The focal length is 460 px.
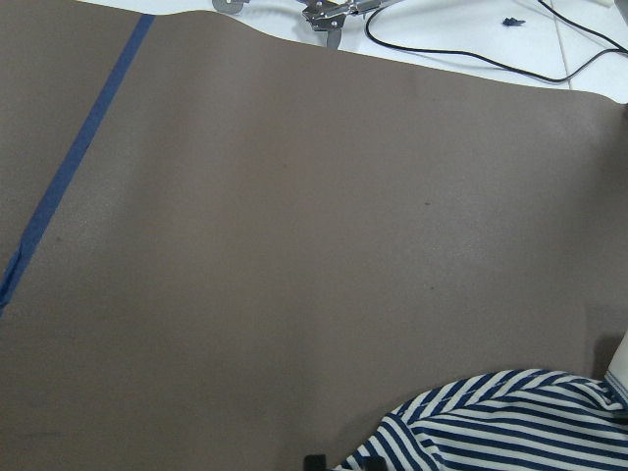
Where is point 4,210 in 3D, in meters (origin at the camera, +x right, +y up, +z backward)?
(-0.167, 0.015, -0.246)

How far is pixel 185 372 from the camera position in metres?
0.216

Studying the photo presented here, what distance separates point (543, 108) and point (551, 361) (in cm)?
19.2

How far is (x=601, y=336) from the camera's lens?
25.1 cm

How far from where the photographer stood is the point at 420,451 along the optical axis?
203mm

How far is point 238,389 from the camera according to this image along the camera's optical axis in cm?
21.5

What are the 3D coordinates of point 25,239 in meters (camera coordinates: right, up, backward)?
(-0.152, -0.001, -0.239)

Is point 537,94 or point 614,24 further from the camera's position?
point 614,24

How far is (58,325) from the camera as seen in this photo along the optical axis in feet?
0.719

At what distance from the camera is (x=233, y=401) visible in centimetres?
21.2

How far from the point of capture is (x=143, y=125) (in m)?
0.285

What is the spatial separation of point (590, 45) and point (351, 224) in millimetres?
496

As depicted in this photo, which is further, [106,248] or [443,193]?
[443,193]

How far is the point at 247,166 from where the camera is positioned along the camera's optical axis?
0.916 feet

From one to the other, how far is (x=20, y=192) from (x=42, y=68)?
100mm

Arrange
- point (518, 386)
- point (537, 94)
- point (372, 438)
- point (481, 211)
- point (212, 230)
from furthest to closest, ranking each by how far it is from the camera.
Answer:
point (537, 94), point (481, 211), point (212, 230), point (518, 386), point (372, 438)

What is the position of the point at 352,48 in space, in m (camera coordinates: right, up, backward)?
(0.043, 0.212, -0.509)

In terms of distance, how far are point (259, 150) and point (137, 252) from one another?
0.317ft

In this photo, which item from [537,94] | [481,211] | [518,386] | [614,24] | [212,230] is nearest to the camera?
[518,386]

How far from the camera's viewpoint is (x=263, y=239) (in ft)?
0.838

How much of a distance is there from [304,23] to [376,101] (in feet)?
0.828

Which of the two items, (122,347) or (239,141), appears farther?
(239,141)

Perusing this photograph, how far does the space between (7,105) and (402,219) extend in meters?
0.253
